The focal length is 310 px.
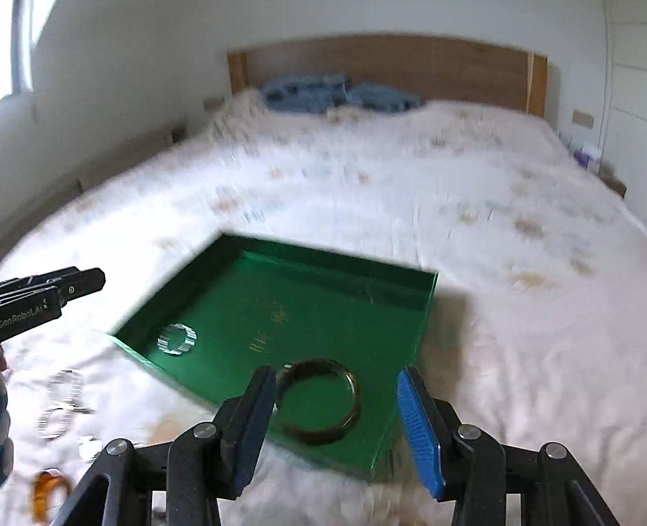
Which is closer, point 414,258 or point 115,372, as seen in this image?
point 115,372

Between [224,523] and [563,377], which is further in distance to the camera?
[563,377]

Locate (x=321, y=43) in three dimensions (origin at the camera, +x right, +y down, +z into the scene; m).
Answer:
(-0.030, -1.252, 1.415)

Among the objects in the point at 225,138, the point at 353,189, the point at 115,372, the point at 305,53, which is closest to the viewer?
the point at 115,372

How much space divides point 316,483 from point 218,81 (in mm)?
2175

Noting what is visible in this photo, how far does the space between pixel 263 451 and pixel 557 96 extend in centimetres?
210.0

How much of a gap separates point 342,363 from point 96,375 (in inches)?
11.22

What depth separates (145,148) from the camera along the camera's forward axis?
161.2 cm

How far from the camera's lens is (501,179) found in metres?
0.638

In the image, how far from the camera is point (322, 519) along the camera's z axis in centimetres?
15.6

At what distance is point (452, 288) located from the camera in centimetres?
33.6

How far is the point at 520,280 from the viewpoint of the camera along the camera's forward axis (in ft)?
1.092

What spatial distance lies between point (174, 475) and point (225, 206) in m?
0.589

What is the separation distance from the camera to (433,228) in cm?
45.1

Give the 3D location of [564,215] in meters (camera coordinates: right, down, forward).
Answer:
(0.493, -0.113, 0.487)

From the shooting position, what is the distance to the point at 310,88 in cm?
130.4

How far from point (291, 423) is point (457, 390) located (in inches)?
5.66

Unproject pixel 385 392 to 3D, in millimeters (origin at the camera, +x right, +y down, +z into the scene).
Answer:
(53, 110, 241)

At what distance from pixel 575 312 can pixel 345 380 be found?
0.956 ft

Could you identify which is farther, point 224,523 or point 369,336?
point 369,336

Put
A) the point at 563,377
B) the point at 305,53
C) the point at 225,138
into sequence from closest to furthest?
the point at 563,377
the point at 225,138
the point at 305,53

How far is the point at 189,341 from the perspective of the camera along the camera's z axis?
304mm

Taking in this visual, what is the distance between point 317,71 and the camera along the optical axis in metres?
1.505
